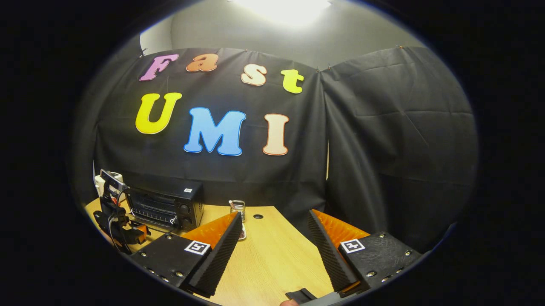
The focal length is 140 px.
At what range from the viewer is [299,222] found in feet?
2.670

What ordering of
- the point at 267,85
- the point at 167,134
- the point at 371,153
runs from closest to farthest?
the point at 167,134 → the point at 371,153 → the point at 267,85

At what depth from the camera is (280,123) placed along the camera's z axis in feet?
2.749

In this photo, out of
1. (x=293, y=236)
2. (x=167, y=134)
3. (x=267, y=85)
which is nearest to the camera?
(x=293, y=236)

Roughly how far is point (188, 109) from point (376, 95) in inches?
47.46

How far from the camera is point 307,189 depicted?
866mm

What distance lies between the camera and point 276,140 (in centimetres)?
81.5

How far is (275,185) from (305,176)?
0.218 m

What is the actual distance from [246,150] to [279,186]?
0.317 metres

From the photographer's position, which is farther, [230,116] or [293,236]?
[230,116]

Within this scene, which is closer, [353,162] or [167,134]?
[167,134]

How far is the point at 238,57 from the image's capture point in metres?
0.764

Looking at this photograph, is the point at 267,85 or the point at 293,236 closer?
the point at 293,236

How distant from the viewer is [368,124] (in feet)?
2.369

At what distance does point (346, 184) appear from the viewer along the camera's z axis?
804mm

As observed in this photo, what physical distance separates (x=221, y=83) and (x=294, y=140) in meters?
0.636

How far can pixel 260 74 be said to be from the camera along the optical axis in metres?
0.826

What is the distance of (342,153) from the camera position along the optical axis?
856mm

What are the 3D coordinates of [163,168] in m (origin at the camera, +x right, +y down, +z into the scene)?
(-0.603, 0.082, 0.561)

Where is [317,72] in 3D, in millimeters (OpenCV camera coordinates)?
(424, -919, 1049)

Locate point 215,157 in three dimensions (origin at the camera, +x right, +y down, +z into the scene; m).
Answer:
(-0.311, 0.008, 0.679)

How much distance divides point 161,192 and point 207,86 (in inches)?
28.28

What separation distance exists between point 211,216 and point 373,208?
0.925 metres
